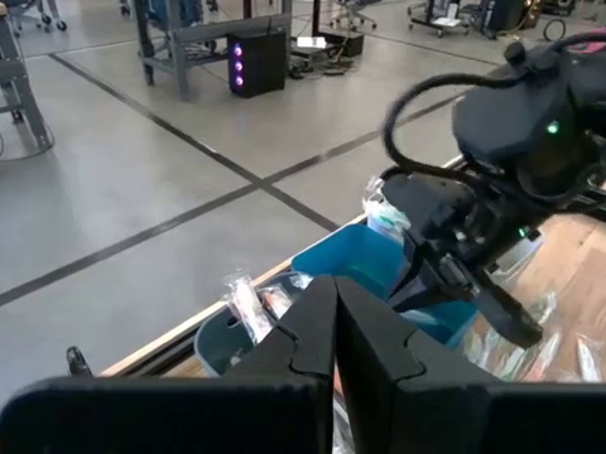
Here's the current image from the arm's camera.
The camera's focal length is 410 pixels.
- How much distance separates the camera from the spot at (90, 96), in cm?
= 337
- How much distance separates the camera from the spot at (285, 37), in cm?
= 345
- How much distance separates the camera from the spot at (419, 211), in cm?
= 31
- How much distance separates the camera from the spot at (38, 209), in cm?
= 208
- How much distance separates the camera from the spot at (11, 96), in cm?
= 262
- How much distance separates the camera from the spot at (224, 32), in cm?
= 329
